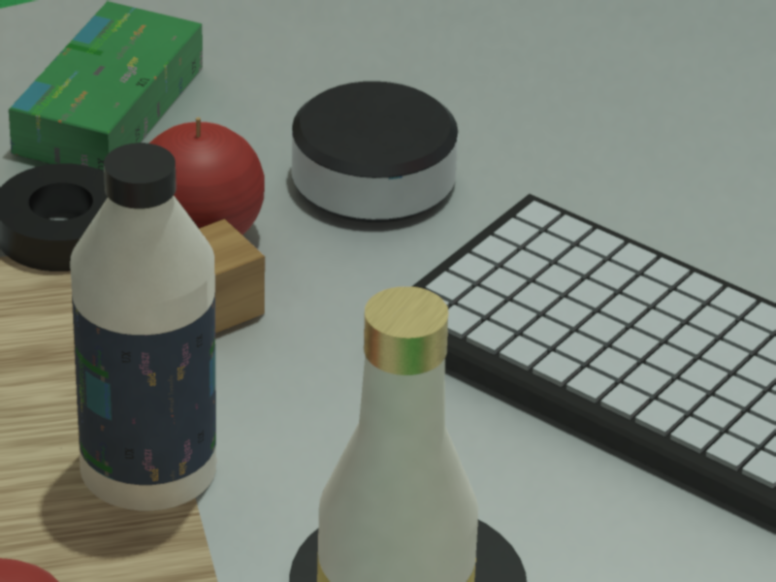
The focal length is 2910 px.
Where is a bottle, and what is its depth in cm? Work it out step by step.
Location: (145, 339)
Edges: (72, 327), (214, 325)
Size in pixels = √((214 − 72)² + (327 − 325)²) = 142 px
Physical size ≈ 6.1 cm
Depth = focal length × physical size ÷ size in pixels = 2910 × 6.1 ÷ 142 = 125.0 cm
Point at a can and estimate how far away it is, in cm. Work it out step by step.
Location: (373, 151)
Edges: (291, 151), (457, 151)
Size in pixels = 457 − 291 = 166 px
Physical size ≈ 8.4 cm
Depth = focal length × physical size ÷ size in pixels = 2910 × 8.4 ÷ 166 = 147.3 cm
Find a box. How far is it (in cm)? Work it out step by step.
Location: (106, 86)
Edges: (63, 49), (151, 129)
Size in pixels = √((151 − 63)² + (129 − 49)²) = 119 px
Physical size ≈ 6.5 cm
Depth = focal length × physical size ÷ size in pixels = 2910 × 6.5 ÷ 119 = 158.9 cm
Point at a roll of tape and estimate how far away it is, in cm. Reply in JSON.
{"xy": [45, 200], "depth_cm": 146.2}
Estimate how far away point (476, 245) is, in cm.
143.6
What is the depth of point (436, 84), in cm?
157.6
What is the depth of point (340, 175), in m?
1.455
